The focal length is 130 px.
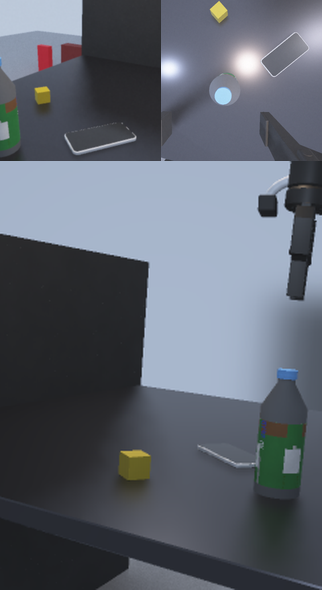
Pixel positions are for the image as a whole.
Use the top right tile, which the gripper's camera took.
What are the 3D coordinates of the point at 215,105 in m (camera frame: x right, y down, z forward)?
(-0.086, 0.082, 0.416)

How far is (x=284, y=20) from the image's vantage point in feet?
1.332

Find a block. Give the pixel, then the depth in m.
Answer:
[219,11], 0.351 m

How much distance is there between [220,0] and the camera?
0.383 m

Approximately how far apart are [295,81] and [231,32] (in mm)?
260

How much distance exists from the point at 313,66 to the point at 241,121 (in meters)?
0.292

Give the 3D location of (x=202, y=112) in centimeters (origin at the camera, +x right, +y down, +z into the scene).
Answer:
(-13.1, 10.3, 41.4)

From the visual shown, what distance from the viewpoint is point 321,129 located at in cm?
45.3

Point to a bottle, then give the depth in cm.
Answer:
[224,91], 22.5 cm

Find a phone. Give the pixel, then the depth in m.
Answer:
[284,54], 0.409 m

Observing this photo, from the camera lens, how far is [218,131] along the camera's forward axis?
42.5 cm

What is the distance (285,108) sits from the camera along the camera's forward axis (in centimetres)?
43.6

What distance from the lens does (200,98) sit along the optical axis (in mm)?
409

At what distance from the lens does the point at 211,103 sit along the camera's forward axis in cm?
41.4

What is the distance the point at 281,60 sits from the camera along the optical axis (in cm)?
41.0
